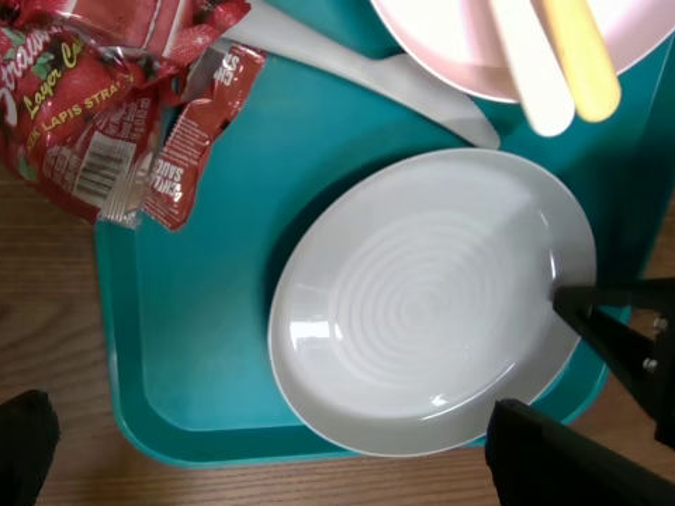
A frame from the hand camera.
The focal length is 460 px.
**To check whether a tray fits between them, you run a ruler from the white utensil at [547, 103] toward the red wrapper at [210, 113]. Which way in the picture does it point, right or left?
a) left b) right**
a

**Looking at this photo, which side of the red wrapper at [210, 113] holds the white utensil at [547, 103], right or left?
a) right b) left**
a

